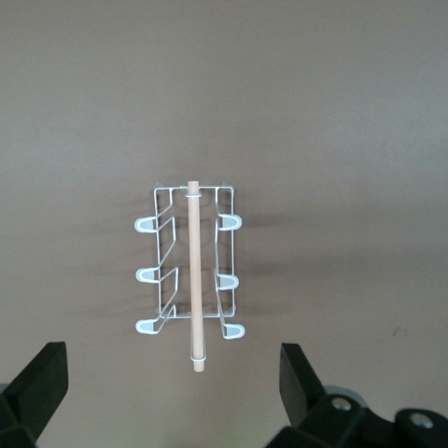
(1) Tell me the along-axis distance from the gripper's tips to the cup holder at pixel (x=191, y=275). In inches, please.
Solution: 11.4in
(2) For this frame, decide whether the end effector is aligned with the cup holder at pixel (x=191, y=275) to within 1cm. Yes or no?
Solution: No
